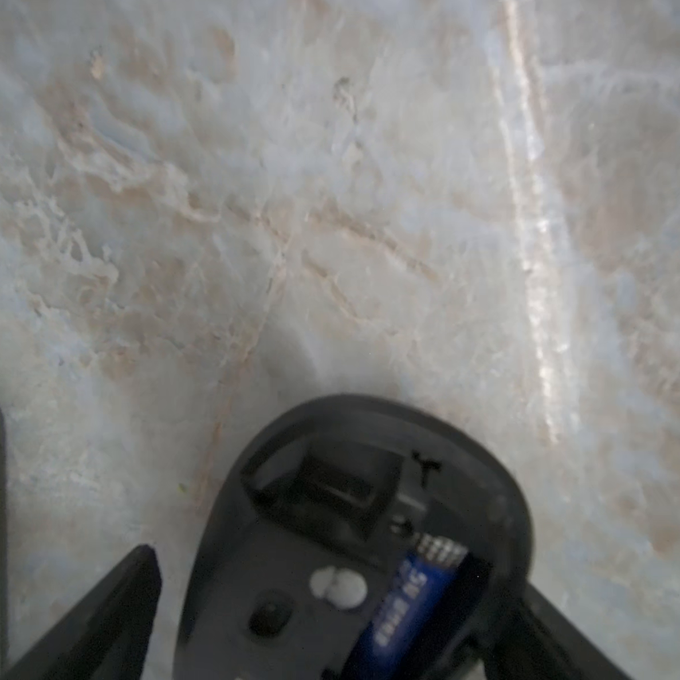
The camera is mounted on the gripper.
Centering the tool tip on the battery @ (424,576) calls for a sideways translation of 0.019 m to the right.
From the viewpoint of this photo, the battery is 0.067 m away.
